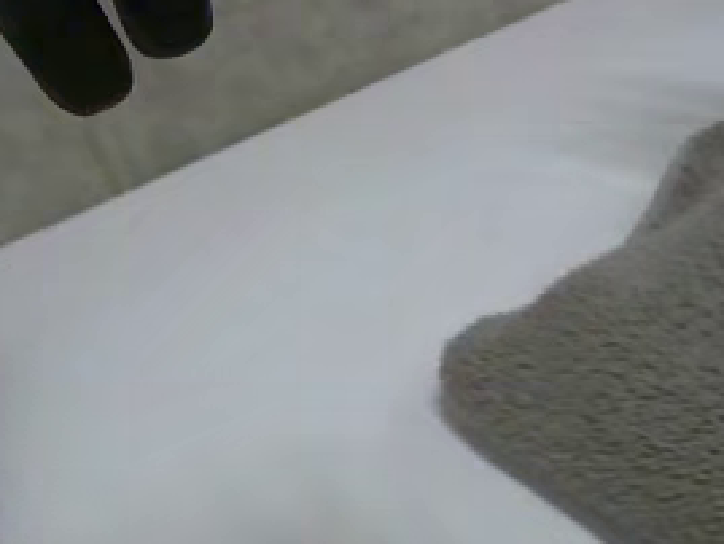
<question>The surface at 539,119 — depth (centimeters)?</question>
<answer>I'd say 58.8 cm.</answer>
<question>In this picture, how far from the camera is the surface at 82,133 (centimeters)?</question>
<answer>Close to 69.3 cm.</answer>
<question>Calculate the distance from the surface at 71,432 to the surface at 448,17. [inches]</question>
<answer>Somewhere around 18.8 in.</answer>
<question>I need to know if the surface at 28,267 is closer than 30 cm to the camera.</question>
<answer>no</answer>
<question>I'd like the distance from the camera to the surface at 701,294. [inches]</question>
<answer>Depth: 10.9 in.</answer>
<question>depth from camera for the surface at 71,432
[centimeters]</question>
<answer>The camera is 42.5 cm from the surface at 71,432.</answer>
